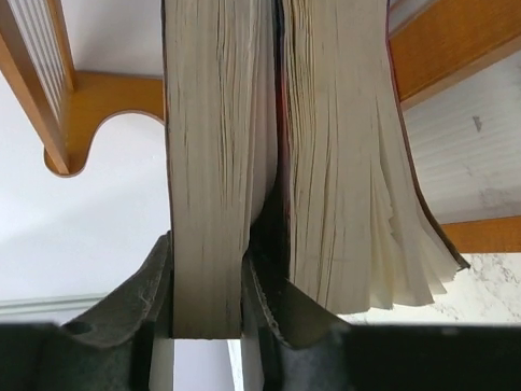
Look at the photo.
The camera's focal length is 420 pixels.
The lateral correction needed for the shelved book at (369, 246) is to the right.
